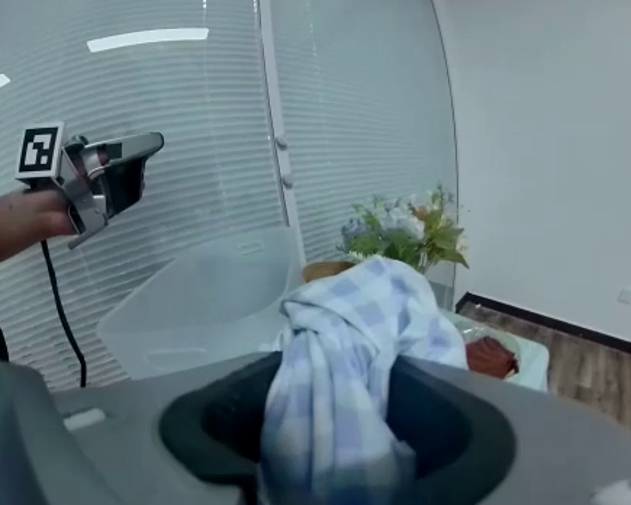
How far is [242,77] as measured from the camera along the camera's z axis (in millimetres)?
482

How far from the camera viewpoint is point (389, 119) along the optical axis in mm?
787

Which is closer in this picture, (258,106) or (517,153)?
(258,106)

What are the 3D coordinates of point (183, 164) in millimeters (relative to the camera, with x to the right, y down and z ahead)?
(-325, -211, 474)

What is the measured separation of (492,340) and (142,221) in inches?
30.70

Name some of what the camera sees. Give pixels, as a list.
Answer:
- basket (198, 292)

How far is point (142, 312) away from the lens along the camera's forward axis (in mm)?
476

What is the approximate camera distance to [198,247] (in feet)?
1.726

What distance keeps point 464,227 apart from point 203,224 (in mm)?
1523

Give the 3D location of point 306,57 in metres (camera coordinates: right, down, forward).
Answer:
(-0.038, -0.611, 0.547)

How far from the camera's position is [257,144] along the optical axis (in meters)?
0.552

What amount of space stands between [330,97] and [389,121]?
1.015 ft

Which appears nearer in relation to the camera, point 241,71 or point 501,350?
point 501,350

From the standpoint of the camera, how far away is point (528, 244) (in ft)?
3.288

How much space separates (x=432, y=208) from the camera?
352 mm

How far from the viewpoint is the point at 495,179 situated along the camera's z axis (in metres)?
1.079

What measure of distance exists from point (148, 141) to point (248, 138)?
0.349m

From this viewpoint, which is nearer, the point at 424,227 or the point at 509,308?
the point at 424,227
